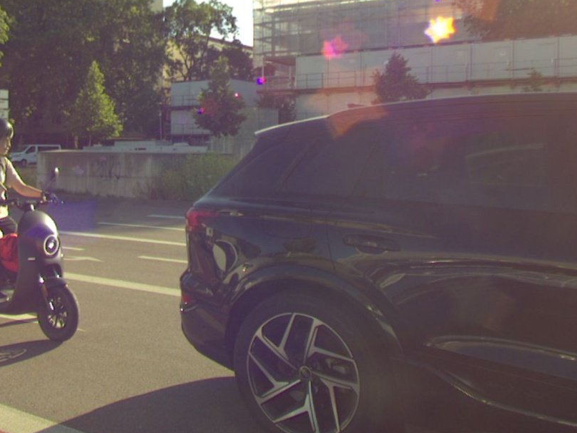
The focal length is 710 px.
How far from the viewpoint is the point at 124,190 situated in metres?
16.5

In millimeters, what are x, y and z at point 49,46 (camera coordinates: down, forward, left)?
(-16891, 69735, 24562)

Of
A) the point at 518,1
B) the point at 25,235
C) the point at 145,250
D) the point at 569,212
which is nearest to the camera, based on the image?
the point at 569,212

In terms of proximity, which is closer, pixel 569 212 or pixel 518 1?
pixel 569 212

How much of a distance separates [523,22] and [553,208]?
187ft

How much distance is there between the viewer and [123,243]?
10.3 m

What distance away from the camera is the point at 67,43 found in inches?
2678

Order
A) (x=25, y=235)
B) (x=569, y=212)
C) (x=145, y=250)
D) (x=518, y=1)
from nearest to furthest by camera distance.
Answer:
1. (x=569, y=212)
2. (x=25, y=235)
3. (x=145, y=250)
4. (x=518, y=1)

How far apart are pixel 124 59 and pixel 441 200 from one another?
76456 millimetres

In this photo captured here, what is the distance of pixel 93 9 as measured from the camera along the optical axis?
7384 centimetres

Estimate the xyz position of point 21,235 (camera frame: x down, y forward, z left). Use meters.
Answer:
(0.17, 5.60, 2.18)

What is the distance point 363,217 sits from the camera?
3.31 metres

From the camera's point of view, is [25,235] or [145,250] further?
[145,250]

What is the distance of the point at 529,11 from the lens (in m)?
56.0

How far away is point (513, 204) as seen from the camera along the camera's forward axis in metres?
3.18

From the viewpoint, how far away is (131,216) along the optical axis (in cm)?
1385

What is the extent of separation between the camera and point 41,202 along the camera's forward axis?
213 inches

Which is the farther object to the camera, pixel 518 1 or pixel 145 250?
pixel 518 1

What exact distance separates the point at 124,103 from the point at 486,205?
7658 centimetres

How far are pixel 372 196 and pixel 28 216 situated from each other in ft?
9.27

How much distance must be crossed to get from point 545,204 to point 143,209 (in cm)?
1293

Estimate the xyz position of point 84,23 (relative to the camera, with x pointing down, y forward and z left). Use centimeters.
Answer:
(-2066, 7503, 2228)

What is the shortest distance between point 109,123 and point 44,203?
35263mm
